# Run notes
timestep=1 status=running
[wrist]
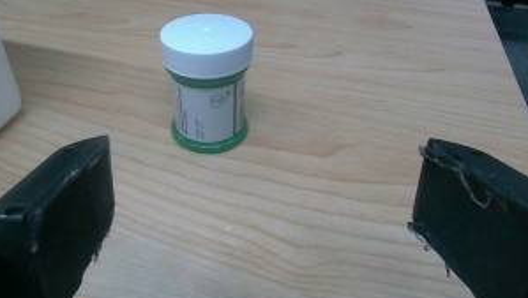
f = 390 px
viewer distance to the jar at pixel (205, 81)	160 mm.
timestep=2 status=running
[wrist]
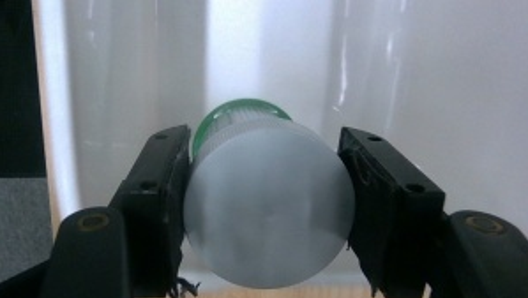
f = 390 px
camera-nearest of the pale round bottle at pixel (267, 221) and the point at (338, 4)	The pale round bottle at pixel (267, 221).
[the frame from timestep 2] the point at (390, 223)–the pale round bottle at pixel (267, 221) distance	26 mm.
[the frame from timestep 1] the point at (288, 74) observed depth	246 mm.
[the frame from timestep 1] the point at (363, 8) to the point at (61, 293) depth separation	269 mm.
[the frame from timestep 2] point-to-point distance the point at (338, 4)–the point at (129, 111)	148 mm.
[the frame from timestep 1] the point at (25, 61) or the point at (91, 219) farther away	The point at (25, 61).
